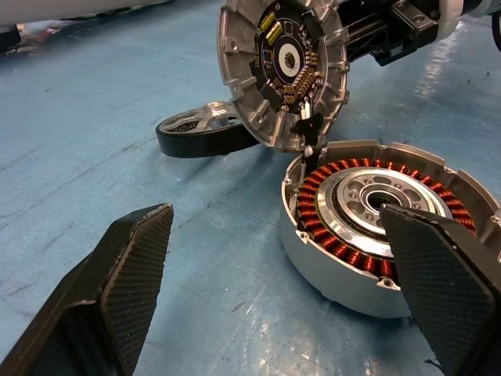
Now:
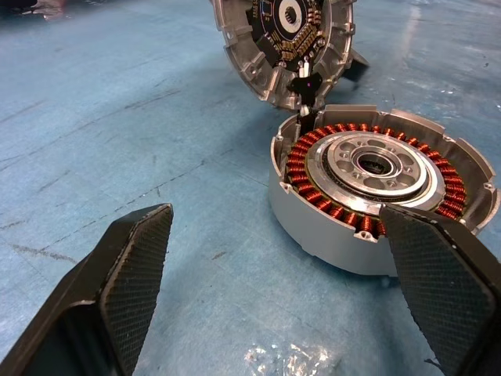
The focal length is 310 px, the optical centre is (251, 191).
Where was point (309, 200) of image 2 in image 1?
[325, 246]
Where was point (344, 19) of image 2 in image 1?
[339, 58]
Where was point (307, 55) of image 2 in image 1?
[307, 95]
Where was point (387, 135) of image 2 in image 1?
[389, 169]
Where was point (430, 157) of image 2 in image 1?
[434, 189]
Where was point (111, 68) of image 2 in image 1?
[104, 107]
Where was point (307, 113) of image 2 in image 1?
[311, 152]
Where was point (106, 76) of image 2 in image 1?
[99, 116]
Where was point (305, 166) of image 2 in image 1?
[316, 208]
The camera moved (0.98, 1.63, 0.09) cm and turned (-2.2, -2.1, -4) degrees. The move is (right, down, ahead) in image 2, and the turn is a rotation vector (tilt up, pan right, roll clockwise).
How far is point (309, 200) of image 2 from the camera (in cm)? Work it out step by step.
Match in image 1: (325, 246)
Lens distortion: small
Without the rotation = (325, 246) rotated by (2.2, 2.1, 4) degrees = (333, 240)
Parallax in y = 240 − 200 = 40 px
Pixels from centre = 240 − 191 = 49 px
Depth = (focal length × move down − pixels from centre × move ahead) ÷ parallax = (310 × 1.63 − 49 × 0.09) ÷ 40 = (505.3 − 4.41) ÷ 40 = 500.89 ÷ 40 = 12.5 cm
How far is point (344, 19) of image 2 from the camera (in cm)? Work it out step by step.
Match in image 1: (339, 58)
Lens distortion: small
Without the rotation = (339, 58) rotated by (2.2, 2.1, 4) degrees = (363, 49)
Parallax in y = 49 − 19 = 30 px
Pixels from centre = 49 − 191 = -142 px
Depth = (focal length × move down − pixels from centre × move ahead) ÷ parallax = (310 × 1.63 − (-142) × 0.09) ÷ 30 = (505.3 − (-12.78)) ÷ 30 = 518.08 ÷ 30 = 17.3 cm
